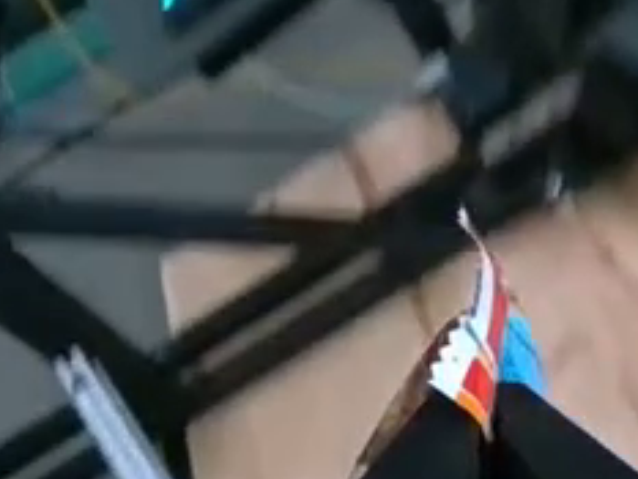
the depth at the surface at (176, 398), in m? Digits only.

0.648

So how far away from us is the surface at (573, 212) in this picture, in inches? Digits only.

22.8

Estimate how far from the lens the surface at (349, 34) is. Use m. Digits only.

0.887

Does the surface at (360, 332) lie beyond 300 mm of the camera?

yes

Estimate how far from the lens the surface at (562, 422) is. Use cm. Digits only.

8.9

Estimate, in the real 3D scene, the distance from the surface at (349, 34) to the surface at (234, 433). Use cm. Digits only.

43.7

